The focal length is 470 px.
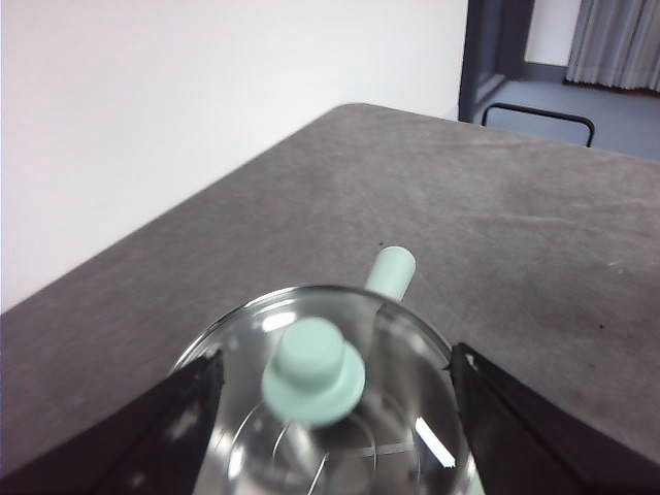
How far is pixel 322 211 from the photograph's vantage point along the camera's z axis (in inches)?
24.51

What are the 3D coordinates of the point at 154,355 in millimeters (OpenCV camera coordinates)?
(-174, 102, 446)

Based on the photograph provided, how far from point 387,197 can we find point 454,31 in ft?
2.664

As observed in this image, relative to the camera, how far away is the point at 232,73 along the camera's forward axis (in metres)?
0.660

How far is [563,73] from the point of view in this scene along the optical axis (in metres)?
2.969

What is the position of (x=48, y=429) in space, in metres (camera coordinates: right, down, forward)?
(-0.240, 0.151, 0.390)

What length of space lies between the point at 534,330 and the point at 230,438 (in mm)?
315

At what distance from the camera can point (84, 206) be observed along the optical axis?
0.542 m

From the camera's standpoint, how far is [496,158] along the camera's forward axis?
0.711 meters

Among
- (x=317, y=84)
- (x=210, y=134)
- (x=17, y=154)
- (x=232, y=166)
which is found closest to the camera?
(x=17, y=154)

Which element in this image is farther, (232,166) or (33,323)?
(232,166)

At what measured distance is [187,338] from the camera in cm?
46.0

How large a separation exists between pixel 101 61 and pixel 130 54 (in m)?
0.036

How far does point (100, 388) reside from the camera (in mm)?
419

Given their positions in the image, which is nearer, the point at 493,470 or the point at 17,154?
the point at 493,470

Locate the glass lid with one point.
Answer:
[340,432]

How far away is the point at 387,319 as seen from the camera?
0.960 ft

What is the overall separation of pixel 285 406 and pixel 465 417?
0.121 m

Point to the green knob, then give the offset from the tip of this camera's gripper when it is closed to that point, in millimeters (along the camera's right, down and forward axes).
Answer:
(312,369), offset (-12, 24, 83)
